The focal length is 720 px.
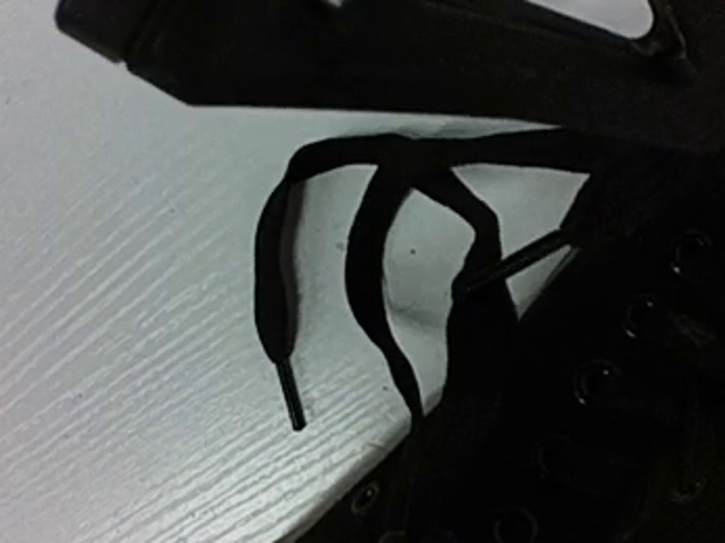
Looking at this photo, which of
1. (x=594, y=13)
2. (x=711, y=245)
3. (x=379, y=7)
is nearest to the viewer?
(x=379, y=7)

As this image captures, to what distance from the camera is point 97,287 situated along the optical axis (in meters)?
0.20

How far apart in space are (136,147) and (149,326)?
0.05m

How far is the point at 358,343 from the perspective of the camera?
18.7 cm

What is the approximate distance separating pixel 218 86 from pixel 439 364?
0.13m

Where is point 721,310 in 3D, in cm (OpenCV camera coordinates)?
(7.1, 0.9, 13.2)

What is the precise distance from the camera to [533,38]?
79 mm

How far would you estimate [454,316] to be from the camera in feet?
0.59

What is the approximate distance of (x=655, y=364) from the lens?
13.4 centimetres

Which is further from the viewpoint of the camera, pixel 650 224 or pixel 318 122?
pixel 318 122

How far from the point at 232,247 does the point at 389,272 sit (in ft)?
0.14

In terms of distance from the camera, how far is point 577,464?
0.13m

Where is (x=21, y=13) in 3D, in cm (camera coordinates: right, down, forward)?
(-11.2, -8.0, 20.6)

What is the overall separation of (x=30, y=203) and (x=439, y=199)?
0.399ft

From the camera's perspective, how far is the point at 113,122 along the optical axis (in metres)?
0.20

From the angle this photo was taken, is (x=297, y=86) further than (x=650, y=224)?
No

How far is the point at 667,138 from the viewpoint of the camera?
0.296 ft

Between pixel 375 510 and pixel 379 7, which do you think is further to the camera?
pixel 375 510

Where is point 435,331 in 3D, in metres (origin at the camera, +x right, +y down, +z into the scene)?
(0.019, 0.015, 0.185)

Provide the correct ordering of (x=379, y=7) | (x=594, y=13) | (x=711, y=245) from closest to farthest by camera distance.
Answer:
(x=379, y=7), (x=711, y=245), (x=594, y=13)

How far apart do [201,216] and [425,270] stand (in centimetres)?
6.3

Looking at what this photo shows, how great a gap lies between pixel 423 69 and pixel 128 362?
149 millimetres

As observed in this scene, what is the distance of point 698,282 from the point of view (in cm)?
13.4
